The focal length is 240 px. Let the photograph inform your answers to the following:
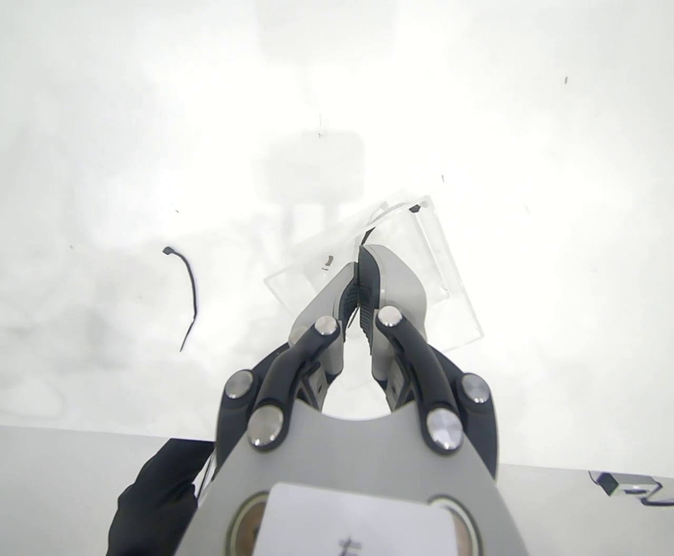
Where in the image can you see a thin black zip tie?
(193,296)

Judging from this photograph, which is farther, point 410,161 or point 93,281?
point 93,281

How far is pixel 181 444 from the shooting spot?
64.7 cm

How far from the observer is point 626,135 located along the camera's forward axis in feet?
0.446

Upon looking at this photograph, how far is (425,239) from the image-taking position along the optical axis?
0.157m

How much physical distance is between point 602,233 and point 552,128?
0.082 meters

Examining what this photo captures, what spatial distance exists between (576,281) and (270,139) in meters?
0.229

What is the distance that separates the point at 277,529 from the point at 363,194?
13.8 cm

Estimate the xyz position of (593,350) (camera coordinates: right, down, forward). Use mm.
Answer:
(197, 76, 197)

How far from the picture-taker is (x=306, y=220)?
151mm

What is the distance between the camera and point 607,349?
0.645 feet

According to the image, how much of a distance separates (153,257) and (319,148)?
0.438 feet

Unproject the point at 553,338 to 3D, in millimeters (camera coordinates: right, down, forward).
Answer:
(159, 64, 191)

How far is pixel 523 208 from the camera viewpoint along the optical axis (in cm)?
15.1

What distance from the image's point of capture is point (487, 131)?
0.439 feet

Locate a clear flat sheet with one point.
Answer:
[446, 262]

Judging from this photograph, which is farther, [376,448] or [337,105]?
[337,105]

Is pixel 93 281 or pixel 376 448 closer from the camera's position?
pixel 376 448

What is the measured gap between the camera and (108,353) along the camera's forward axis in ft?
0.613
